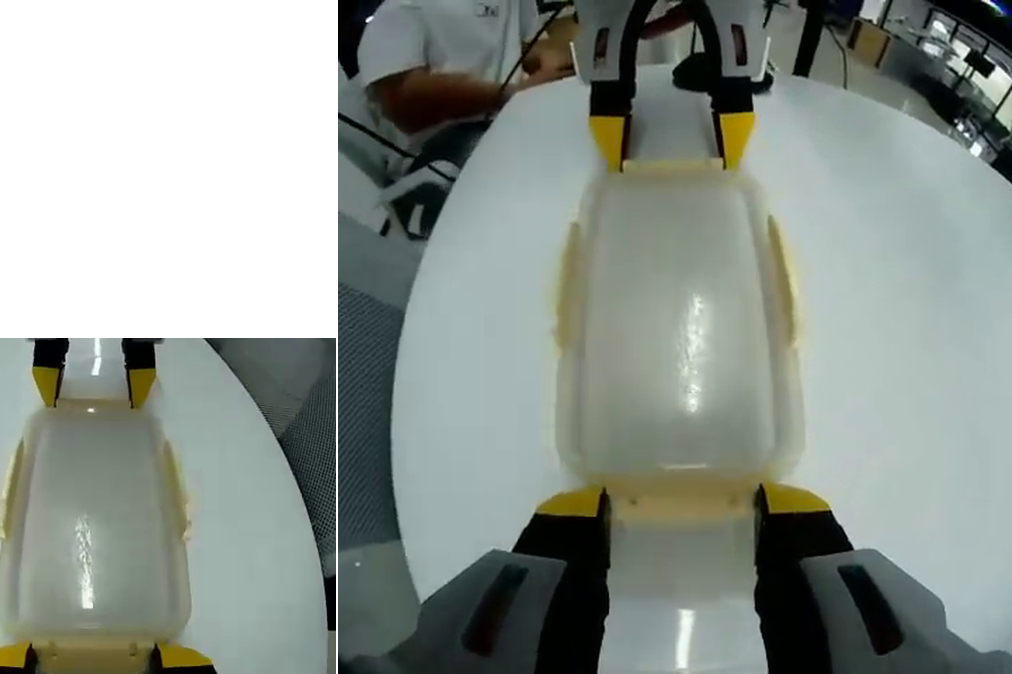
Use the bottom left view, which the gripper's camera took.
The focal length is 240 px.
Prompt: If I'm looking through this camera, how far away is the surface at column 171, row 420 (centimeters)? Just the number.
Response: 21.4

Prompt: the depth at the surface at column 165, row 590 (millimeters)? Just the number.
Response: 132

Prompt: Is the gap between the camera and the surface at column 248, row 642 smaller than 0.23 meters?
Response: Yes

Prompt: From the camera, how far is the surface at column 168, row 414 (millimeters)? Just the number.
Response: 217

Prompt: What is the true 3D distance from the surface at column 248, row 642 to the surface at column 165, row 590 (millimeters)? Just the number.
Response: 72

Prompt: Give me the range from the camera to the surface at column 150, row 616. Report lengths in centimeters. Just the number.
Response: 12.3

